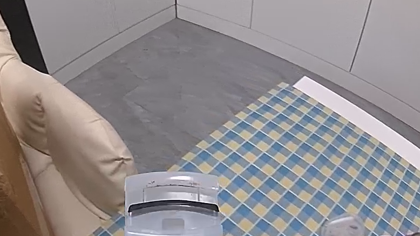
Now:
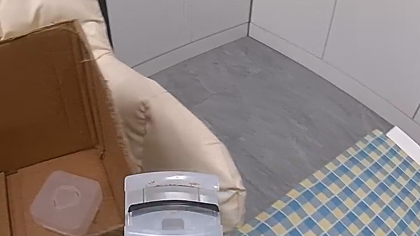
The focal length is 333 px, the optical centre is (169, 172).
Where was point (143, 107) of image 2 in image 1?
[37, 100]
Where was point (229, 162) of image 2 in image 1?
[111, 134]
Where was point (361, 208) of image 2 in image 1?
[263, 160]
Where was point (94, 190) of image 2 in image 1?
hidden
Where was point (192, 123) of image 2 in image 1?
[76, 106]
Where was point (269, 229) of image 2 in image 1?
hidden
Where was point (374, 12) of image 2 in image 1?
out of view
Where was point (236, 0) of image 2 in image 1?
out of view
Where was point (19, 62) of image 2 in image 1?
out of view
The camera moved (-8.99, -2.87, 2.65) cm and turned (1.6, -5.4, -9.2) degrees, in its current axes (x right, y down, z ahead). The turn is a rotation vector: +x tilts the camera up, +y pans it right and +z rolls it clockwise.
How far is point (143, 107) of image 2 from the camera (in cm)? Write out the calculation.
In image 1: (37, 100)
Lens distortion: too large to triangulate
Depth ≈ 41.6 cm
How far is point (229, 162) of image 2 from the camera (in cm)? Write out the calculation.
In image 1: (111, 134)
Lens distortion: small
With the camera's turn undone = (111, 134) rotated by (-1.6, 5.4, 9.2) degrees = (149, 138)
Parallax in x = 149 − 229 = -80 px
Pixels from centre = 149 − 169 = -20 px
Depth = (focal length × move right − pixels from centre × move ahead) ÷ parallax = (333 × (-8.99) − (-20) × 2.65) ÷ (-80) = (-2993.67 − (-53)) ÷ (-80) = -2940.67 ÷ (-80) = 36.8 cm
